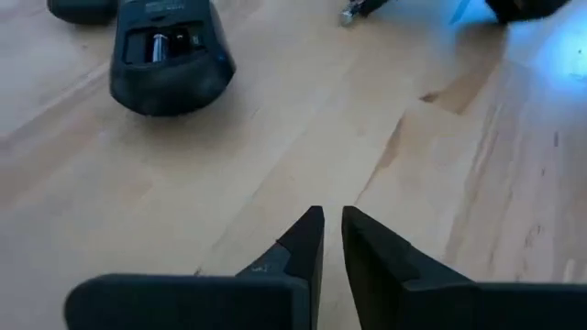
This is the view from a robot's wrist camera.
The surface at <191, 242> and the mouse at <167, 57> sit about 9.3 centimetres from each other.
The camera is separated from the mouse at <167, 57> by 14.9 centimetres.
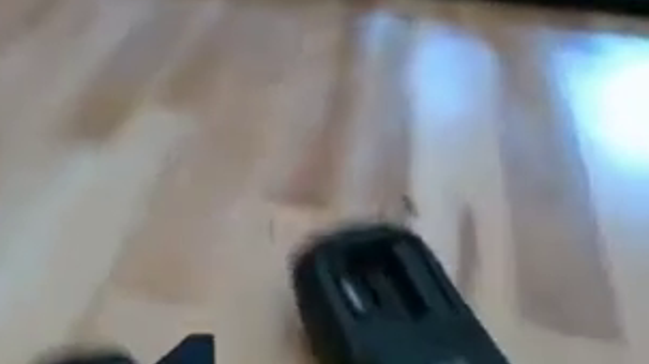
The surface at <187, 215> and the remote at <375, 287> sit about 11.8 centimetres from each other.
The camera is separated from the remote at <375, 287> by 28.0 centimetres.
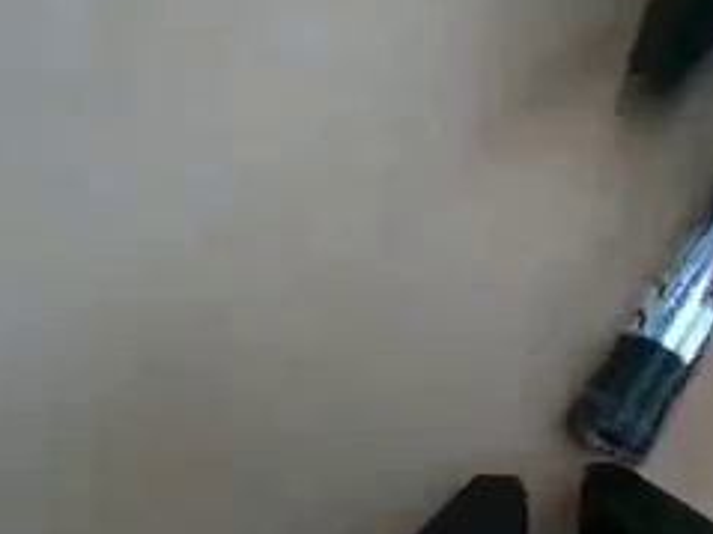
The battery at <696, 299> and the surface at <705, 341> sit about 0.4 centimetres from each other.
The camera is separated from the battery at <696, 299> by 9.4 centimetres.
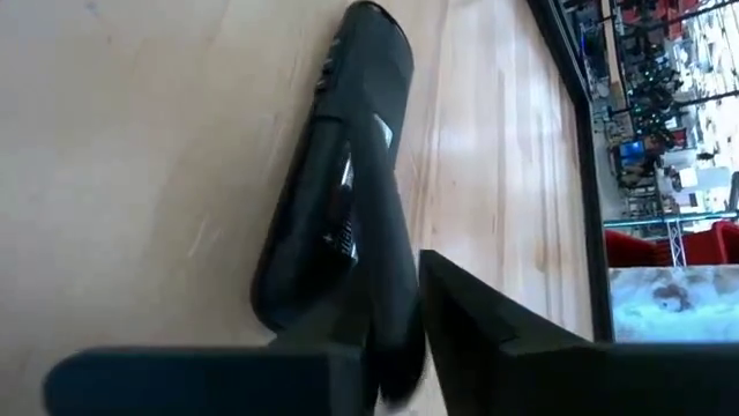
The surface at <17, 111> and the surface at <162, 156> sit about 2.8 centimetres from each other.
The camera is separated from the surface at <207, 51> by 10.8 centimetres.
